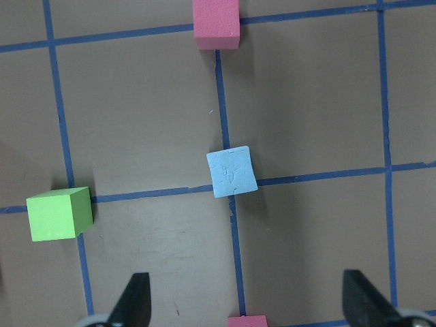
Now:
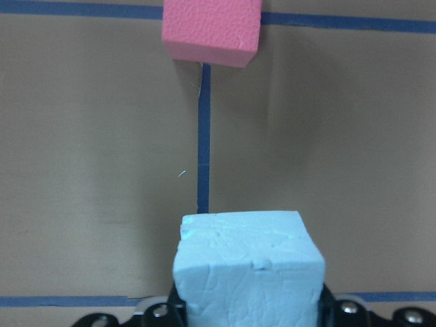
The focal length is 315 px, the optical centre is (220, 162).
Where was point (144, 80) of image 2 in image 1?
[182, 64]
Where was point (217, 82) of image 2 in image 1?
[223, 59]
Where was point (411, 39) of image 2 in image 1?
[332, 19]
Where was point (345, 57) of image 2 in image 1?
[295, 35]
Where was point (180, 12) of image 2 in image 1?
[200, 22]
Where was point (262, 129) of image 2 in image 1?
[253, 83]
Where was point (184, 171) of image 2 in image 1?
[210, 114]
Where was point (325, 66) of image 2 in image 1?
[284, 42]
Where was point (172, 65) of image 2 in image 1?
[196, 53]
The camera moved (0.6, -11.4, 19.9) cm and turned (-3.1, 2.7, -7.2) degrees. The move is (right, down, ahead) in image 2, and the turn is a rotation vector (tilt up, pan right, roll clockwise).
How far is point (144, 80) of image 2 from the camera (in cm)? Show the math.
Same point in image 1: (182, 64)
Lens distortion: small
With the camera's turn undone = (182, 64) rotated by (3.1, -2.7, 7.2) degrees = (180, 39)
Shift in y = 39 - 80 = -41 px
Pixels from centre = 39 - 162 = -123 px
Depth = (focal length · move down - pixels from centre · move ahead) / shift = (315 · (-11.4) - (-123) · 19.9) / (-41) = (-3591 - (-2447.7)) / (-41) = -1143.3 / (-41) = 27.9 cm
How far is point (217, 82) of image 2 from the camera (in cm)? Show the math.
Same point in image 1: (223, 59)
Lens distortion: small
With the camera's turn undone = (223, 59) rotated by (3.1, -2.7, 7.2) degrees = (222, 40)
Shift in y = 40 - 82 = -42 px
Pixels from centre = 40 - 162 = -122 px
Depth = (focal length · move down - pixels from centre · move ahead) / shift = (315 · (-11.4) - (-122) · 19.9) / (-42) = (-3591 - (-2427.8)) / (-42) = -1163.2 / (-42) = 27.7 cm
